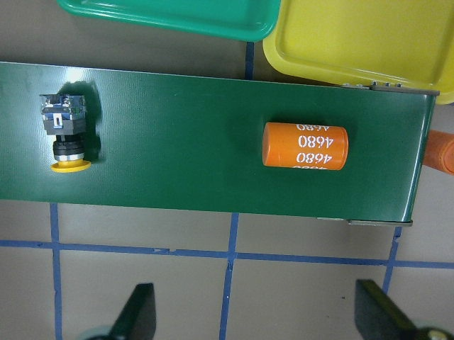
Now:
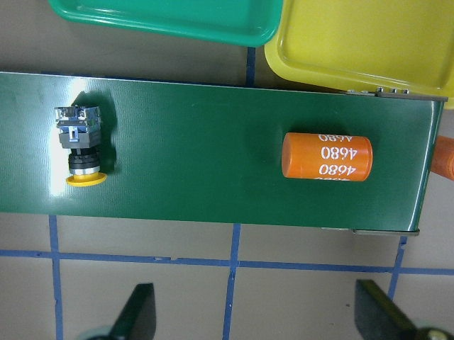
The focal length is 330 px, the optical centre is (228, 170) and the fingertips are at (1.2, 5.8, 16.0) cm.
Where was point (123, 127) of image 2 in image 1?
[107, 117]
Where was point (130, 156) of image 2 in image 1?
[115, 145]
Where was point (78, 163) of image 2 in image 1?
[62, 150]
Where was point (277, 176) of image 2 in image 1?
[258, 165]
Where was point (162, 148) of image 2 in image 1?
[146, 137]
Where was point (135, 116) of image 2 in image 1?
[119, 105]
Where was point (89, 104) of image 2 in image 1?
[73, 93]
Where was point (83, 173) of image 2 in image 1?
[67, 160]
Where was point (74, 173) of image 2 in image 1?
[58, 159]
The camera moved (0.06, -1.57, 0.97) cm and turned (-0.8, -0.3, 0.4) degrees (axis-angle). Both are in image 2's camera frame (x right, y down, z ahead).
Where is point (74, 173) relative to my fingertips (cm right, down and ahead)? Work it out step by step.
Match in image 1: (58, 159)
Lens distortion: too large to triangulate
Depth ~ 32.5 cm
Right of the camera = (x - centre x) * depth / focal length = (74 - 228) * 32.5 / 330 = -15.2 cm
Down from the camera = (y - centre y) * depth / focal length = (173 - 170) * 32.5 / 330 = 0.3 cm
From the fingertips = (right, down, depth) - fingertips = (-15.2, 0.3, 32.5) - (1.2, 5.8, 16.0) = (-16.4, -5.5, 16.5) cm
Between the fingers? no
